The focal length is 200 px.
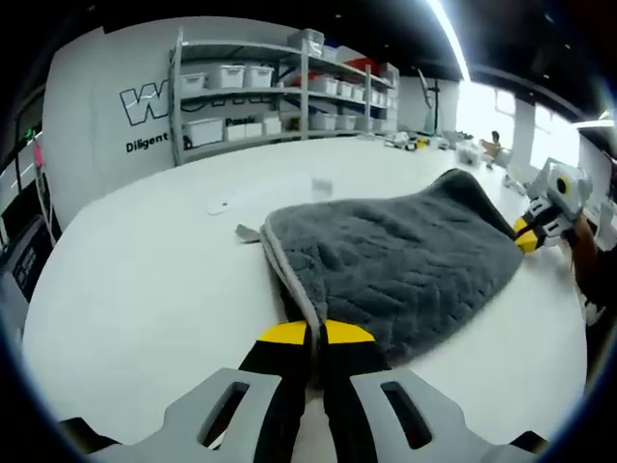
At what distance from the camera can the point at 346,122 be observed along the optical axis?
9.694ft

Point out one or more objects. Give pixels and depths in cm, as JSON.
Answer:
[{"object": "grey quilted towel", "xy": [405, 256], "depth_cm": 16.4}, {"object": "white table", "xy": [145, 289], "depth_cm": 14.9}]

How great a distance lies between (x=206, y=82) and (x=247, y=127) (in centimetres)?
75.4

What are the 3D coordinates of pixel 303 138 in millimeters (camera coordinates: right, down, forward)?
(-110, -1149, 2379)

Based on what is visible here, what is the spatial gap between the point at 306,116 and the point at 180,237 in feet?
8.01

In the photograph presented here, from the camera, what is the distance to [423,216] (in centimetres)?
21.6

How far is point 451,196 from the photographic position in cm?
23.8

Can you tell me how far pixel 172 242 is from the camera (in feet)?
0.73

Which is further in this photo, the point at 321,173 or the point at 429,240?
the point at 321,173

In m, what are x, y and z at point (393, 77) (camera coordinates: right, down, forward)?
(1.855, -3.462, 3.404)

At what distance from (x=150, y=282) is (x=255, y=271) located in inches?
4.67

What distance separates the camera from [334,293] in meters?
0.13

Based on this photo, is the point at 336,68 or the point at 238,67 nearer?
the point at 238,67

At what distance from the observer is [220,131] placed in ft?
6.15

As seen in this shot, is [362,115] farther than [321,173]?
Yes

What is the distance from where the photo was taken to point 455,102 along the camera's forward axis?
341.5 centimetres

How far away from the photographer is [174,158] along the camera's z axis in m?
1.88

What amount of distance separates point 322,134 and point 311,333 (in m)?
2.91
